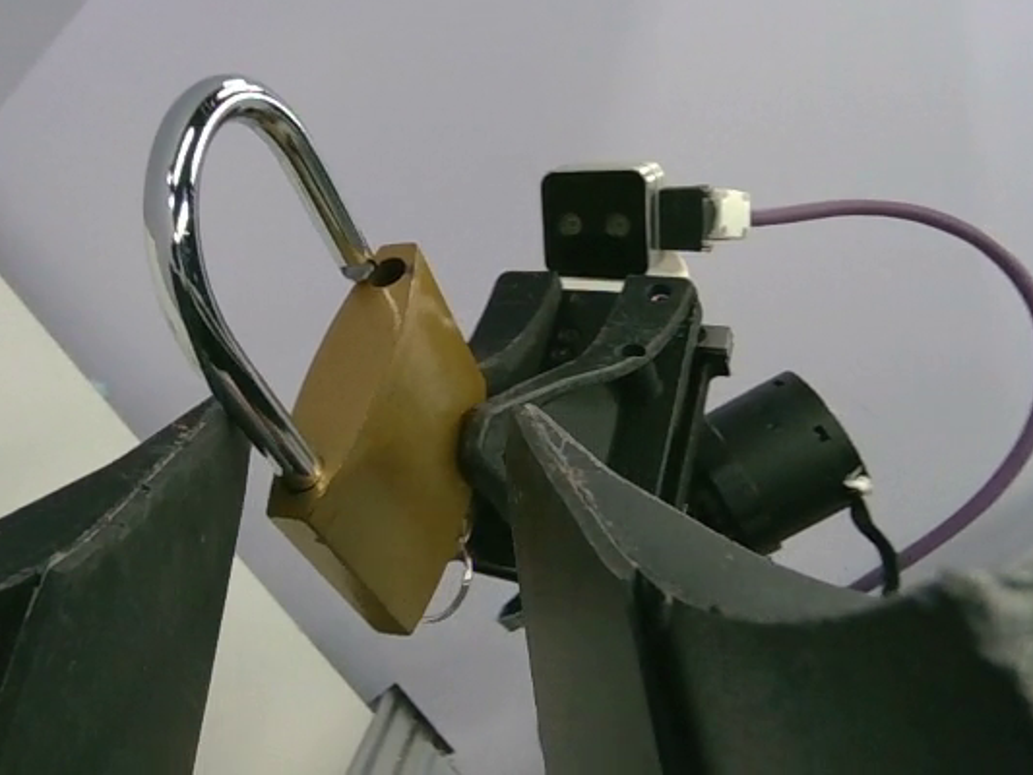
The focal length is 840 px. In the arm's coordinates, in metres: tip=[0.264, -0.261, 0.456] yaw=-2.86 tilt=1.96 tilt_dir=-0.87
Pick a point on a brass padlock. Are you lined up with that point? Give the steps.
Brass padlock: pixel (369, 493)
Spot straight below the gripper: (351, 436)
Error right in the image ≈ 0.010 m
Error up in the image ≈ 0.000 m
Image right, in the arm's axes = (cos(yaw), sin(yaw)) = (cos(-2.86), sin(-2.86)) = (-0.961, -0.278)
Image up, in the arm's axes = (-sin(yaw), cos(yaw)) = (0.278, -0.961)
Move = error right × image right + error up × image up = 0.010 × (-0.961, -0.278) + 0.000 × (0.278, -0.961) = (-0.010, -0.003) m
Target = tip + move = (0.264, -0.261) + (-0.010, -0.003) = (0.254, -0.264) m
Distance to move = √((-0.010)² + (-0.003)²) = 0.010 m
Lined up (within 0.02 m)? 0.010 < 0.02, so yes
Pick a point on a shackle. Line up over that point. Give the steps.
Shackle: pixel (227, 97)
Spot straight below the gripper: (351, 436)
Error right in the image ≈ -0.054 m
Error up in the image ≈ -0.003 m
Image right, in the arm's axes = (cos(yaw), sin(yaw)) = (cos(-2.86), sin(-2.86)) = (-0.961, -0.278)
Image up, in the arm's axes = (-sin(yaw), cos(yaw)) = (0.278, -0.961)
Move = error right × image right + error up × image up = -0.054 × (-0.961, -0.278) + (-0.003) × (0.278, -0.961) = (0.051, 0.018) m
Target = tip + move = (0.264, -0.261) + (0.051, 0.018) = (0.315, -0.243) m
Distance to move = √(0.051² + 0.018²) = 0.054 m
Lined up before moving (within 0.02 m)? 0.054 ≥ 0.02, so no
